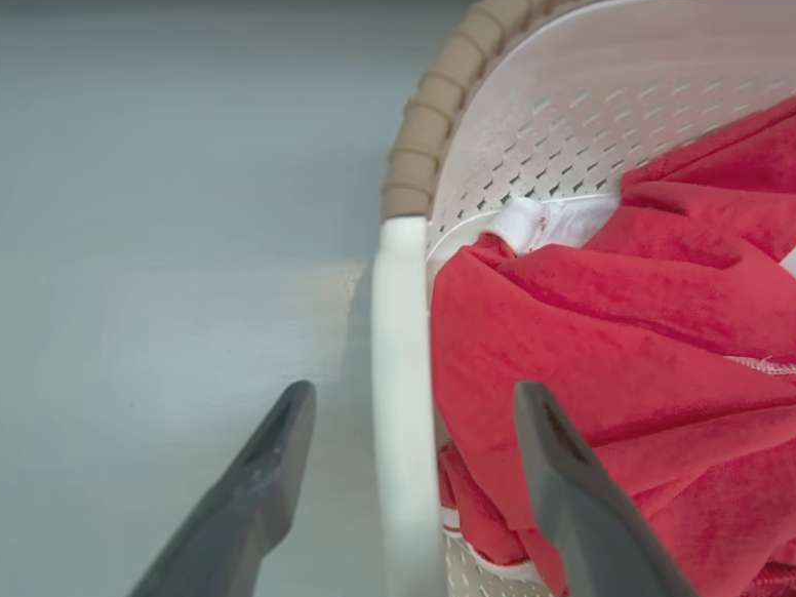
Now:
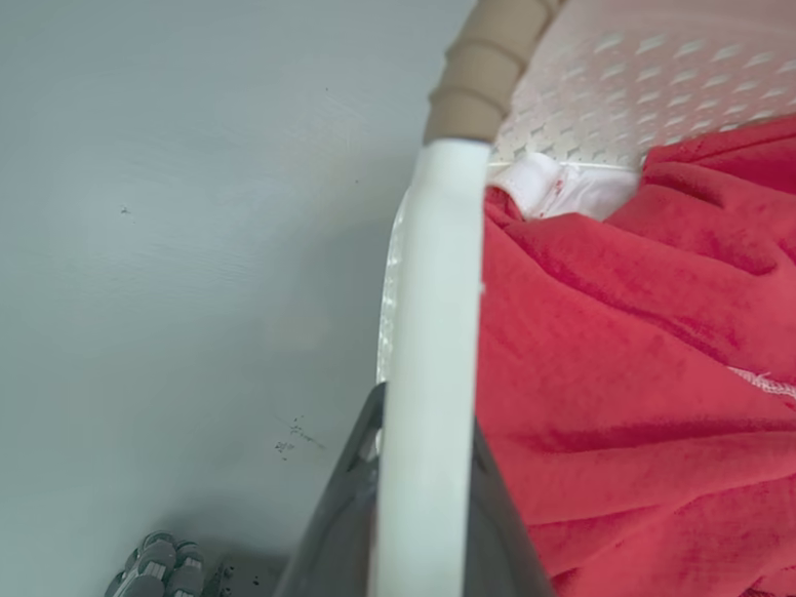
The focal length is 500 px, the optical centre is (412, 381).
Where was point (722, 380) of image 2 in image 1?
moved
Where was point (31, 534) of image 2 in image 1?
out of view
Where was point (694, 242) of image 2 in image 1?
moved
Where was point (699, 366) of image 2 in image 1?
moved
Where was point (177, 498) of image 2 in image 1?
out of view
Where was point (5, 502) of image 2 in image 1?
out of view
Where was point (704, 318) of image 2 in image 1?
moved
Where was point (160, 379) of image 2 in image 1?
out of view
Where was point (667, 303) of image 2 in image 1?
moved
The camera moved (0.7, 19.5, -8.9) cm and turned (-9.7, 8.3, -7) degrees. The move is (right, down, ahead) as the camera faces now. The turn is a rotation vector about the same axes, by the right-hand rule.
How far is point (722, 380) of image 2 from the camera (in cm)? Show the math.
Match in image 1: it moved, so can't triangulate
Estimated depth ≈ 16.4 cm
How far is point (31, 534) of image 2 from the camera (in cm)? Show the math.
Match in image 1: out of view, so can't triangulate
Estimated depth ≈ 36.4 cm
